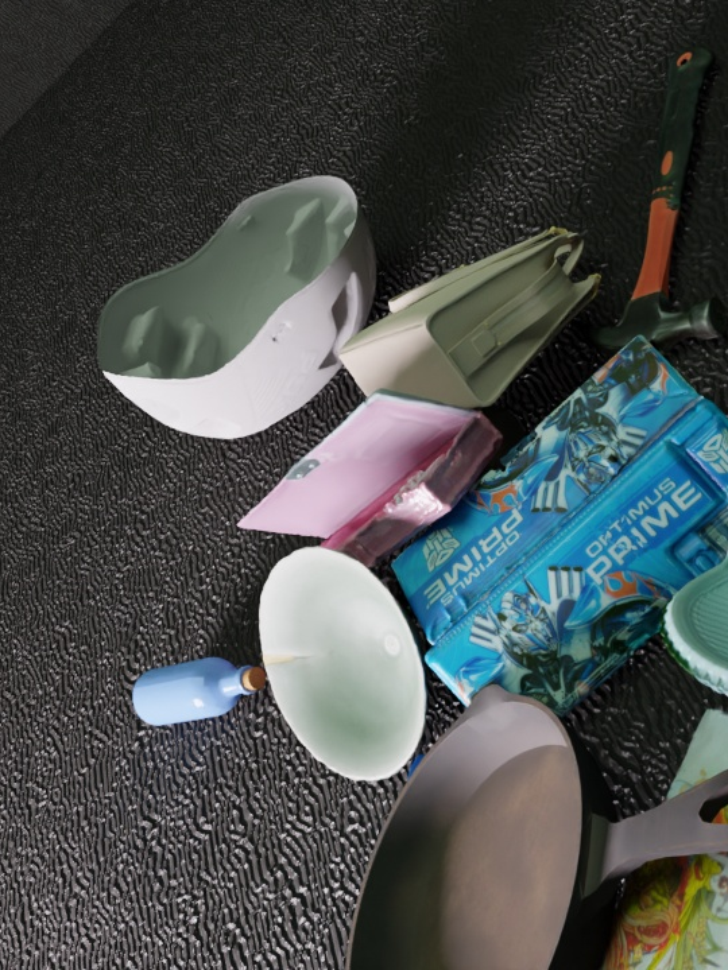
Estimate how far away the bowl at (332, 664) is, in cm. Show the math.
Edges: (289, 554), (398, 772)
Actual size ≈ 17.5 cm
Size in the image = √((398 - 289)² + (772 - 554)²) = 244 px
Focal length ≈ 1240 px
Depth = focal length · actual size / size in the image = 1240 · 17.5 / 244 = 88.9 cm
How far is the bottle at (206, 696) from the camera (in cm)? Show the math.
Edges: (131, 703), (266, 677)
Actual size ≈ 11.2 cm
Size in the image = √((266 - 131)² + (703 - 677)²) = 137 px
Depth = focal length · actual size / size in the image = 1240 · 11.2 / 137 = 101.4 cm
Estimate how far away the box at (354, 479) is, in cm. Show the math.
Edges: (239, 526), (500, 436)
Actual size ≈ 20.4 cm
Size in the image = √((500 - 239)² + (526 - 436)²) = 276 px
Depth = focal length · actual size / size in the image = 1240 · 20.4 / 276 = 91.7 cm
